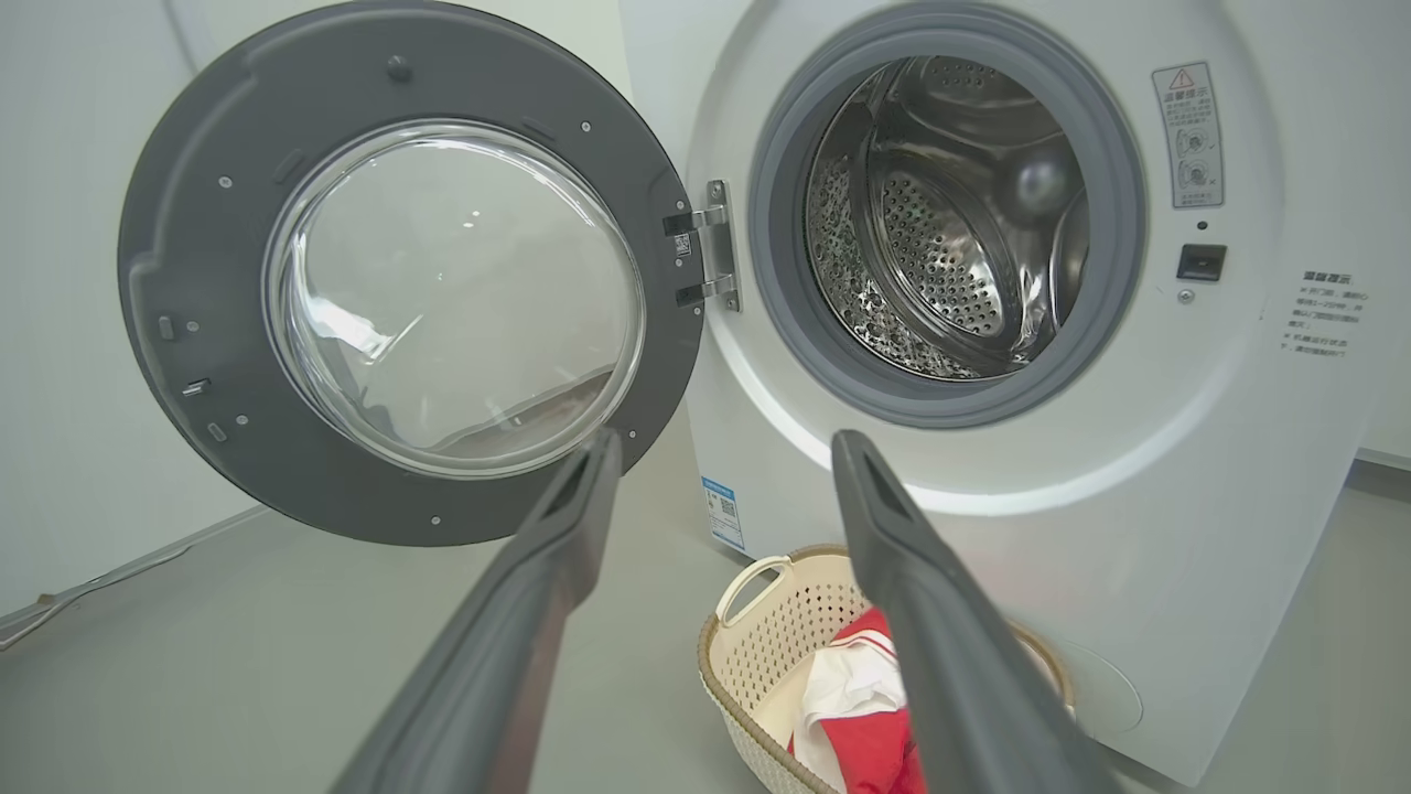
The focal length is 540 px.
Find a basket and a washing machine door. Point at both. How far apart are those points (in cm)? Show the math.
Basket: pixel (761, 639), depth ~ 55.7 cm
Washing machine door: pixel (407, 277), depth ~ 39.1 cm
Difference in the image plane ~ 42.4 cm
Depth difference = 55.7 - 39.1 = 16.6 cm
Distance = sqrt(difference in the image plane**2 + depth difference**2) = sqrt(42.4**2 + 16.6**2) = 45.5 cm
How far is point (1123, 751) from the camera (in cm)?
46.2
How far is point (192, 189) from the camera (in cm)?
32.8
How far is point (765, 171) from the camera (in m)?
0.482
